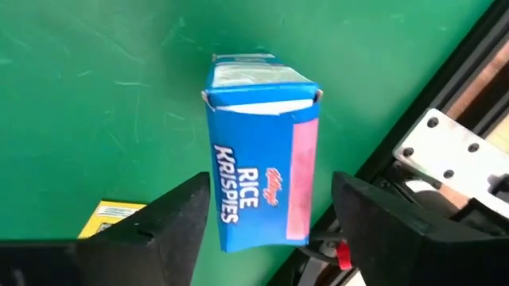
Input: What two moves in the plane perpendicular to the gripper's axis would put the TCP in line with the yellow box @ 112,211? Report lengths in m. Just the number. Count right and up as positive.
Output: (-0.135, -0.083)
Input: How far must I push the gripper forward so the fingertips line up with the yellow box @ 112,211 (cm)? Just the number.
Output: 9.6
